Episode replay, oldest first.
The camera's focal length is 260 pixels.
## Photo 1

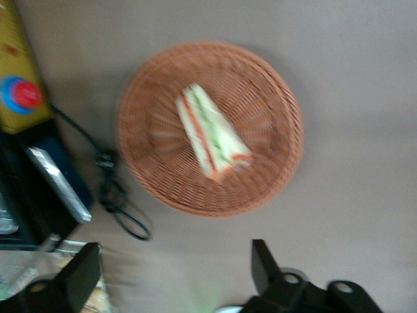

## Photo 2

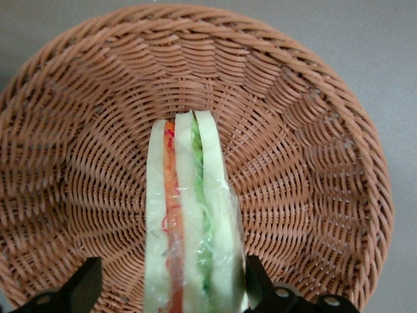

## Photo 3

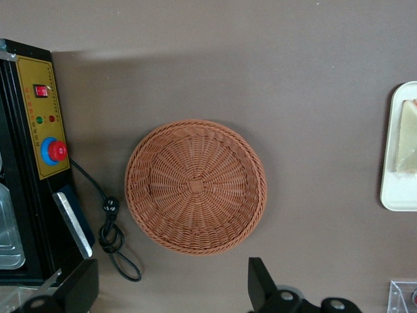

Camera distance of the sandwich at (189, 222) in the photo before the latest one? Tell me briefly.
Looks like 5.6 inches.

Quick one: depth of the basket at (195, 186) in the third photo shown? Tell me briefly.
Looks like 22.7 inches.

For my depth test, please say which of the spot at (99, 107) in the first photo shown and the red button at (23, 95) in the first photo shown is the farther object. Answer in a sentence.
My answer is the spot at (99, 107) in the first photo shown.

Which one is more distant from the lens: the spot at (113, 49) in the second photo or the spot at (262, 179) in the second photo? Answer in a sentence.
The spot at (262, 179) in the second photo is farther.

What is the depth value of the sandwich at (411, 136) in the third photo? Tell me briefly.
Somewhere near 20.4 inches.

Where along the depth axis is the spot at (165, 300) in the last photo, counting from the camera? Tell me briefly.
About 25.9 inches.

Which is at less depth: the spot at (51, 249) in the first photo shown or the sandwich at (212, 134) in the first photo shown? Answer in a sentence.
The sandwich at (212, 134) in the first photo shown sits closer.

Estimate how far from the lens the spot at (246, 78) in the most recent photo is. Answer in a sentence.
I'd say 21.0 inches.

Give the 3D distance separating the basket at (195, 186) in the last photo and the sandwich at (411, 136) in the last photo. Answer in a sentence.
They're about 17.9 inches apart.

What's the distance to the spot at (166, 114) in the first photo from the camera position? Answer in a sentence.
That's 17.7 inches.

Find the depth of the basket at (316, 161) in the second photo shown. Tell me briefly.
About 7.8 inches from the camera.

